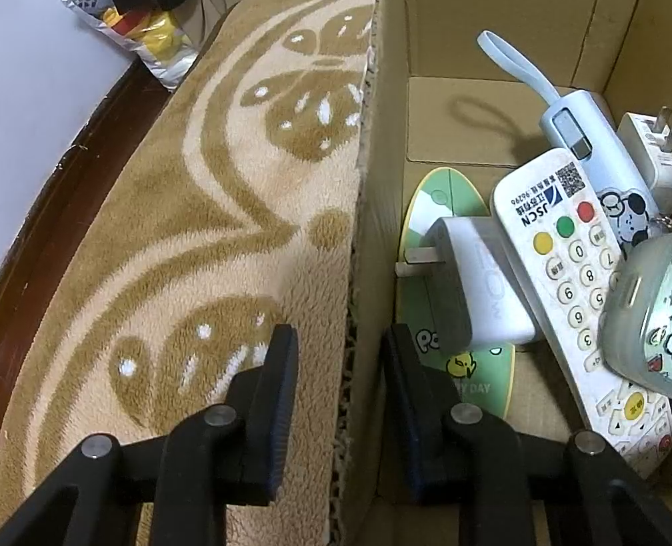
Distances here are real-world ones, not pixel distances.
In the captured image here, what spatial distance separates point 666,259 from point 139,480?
152 millimetres

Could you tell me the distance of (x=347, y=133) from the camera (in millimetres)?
251

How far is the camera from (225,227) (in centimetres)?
24.1

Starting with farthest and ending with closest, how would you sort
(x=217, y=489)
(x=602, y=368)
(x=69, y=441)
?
(x=69, y=441) > (x=602, y=368) > (x=217, y=489)

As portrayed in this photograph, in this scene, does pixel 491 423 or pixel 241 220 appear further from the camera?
pixel 241 220

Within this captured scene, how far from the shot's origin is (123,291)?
0.236 meters

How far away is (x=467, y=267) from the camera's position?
142 millimetres

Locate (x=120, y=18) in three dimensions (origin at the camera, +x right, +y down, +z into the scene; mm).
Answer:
(-495, -561, 704)

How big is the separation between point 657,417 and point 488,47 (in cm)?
17.0

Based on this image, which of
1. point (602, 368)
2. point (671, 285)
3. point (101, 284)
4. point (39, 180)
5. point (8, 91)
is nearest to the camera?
point (671, 285)

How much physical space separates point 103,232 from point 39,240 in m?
0.817

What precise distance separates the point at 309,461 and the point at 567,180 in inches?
6.07

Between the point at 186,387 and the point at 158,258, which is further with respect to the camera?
the point at 158,258

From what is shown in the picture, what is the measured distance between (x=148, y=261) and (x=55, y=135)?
2.919 ft

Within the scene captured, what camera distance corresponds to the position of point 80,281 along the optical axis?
0.249m

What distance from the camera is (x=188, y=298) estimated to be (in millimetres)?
225

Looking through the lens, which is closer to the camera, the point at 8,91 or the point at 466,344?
the point at 466,344

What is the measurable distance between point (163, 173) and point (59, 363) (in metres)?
0.155

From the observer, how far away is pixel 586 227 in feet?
0.401

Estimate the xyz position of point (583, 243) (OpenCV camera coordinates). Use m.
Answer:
(0.084, -0.008, 0.122)

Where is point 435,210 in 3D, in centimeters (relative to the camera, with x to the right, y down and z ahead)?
(4.7, -2.9, 19.1)

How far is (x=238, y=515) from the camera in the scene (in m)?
0.162

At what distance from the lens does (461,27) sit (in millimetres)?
195
